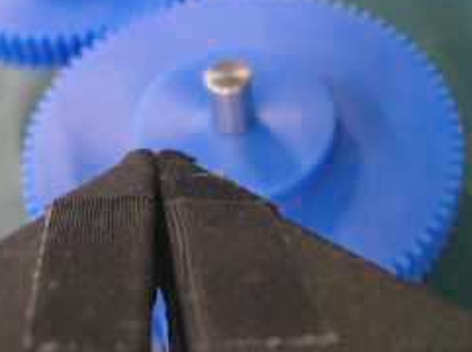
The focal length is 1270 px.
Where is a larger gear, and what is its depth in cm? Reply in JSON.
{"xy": [273, 124], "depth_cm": 34.8}
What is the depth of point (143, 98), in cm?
36.0
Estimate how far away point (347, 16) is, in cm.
38.2
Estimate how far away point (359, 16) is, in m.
0.38
